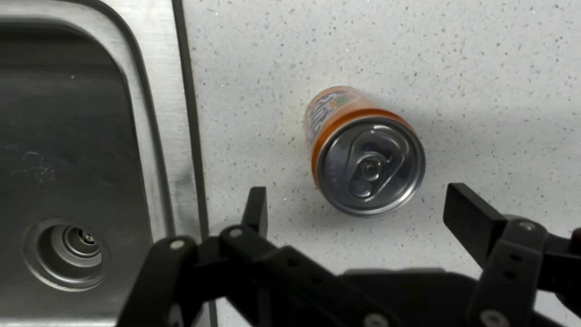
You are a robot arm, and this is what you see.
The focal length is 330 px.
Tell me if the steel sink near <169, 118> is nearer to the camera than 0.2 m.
No.
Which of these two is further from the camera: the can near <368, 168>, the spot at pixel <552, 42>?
The spot at pixel <552, 42>.
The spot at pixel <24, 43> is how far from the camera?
About 0.348 m.
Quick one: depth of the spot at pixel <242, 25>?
About 0.235 m.
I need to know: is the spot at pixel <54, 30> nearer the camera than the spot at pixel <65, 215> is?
Yes.
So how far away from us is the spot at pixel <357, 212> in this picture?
About 0.171 m.
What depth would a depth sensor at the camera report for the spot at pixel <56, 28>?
About 0.245 m.
